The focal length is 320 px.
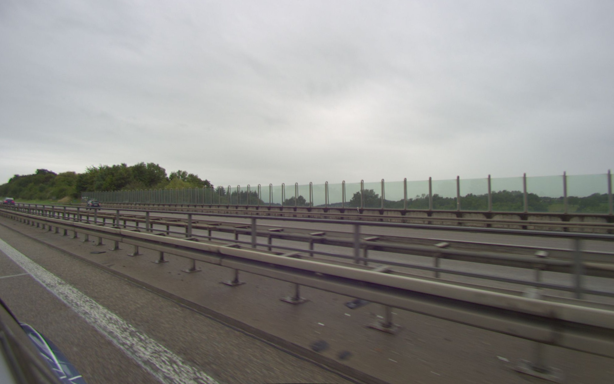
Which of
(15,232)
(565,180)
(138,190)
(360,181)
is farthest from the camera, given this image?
(138,190)

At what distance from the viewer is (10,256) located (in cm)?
832

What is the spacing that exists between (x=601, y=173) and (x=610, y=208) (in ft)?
6.38

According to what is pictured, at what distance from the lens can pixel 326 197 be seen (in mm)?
30879

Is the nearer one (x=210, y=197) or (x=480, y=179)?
(x=480, y=179)

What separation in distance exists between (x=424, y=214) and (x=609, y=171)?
10579 millimetres

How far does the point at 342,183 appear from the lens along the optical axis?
97.4ft

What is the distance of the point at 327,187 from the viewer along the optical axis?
30655 millimetres

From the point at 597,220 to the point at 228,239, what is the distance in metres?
20.3

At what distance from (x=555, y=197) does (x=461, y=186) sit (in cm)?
535

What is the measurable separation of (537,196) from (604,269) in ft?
63.1

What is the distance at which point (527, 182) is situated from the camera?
20.3 meters

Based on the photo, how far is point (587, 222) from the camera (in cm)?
1735

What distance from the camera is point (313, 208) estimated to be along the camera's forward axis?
3179 cm

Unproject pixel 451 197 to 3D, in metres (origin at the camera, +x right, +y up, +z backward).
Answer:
(10.89, -0.44, -23.27)

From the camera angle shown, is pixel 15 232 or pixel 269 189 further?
pixel 269 189

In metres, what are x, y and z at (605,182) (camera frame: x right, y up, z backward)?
(17.06, 0.45, -17.94)

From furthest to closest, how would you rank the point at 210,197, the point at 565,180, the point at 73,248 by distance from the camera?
1. the point at 210,197
2. the point at 565,180
3. the point at 73,248

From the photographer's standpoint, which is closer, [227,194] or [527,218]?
[527,218]

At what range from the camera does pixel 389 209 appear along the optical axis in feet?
86.7

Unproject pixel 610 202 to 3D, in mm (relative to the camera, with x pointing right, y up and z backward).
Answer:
(17184, -635, -17815)

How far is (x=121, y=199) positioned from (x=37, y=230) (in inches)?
2305

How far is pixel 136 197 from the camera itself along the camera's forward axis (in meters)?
61.6
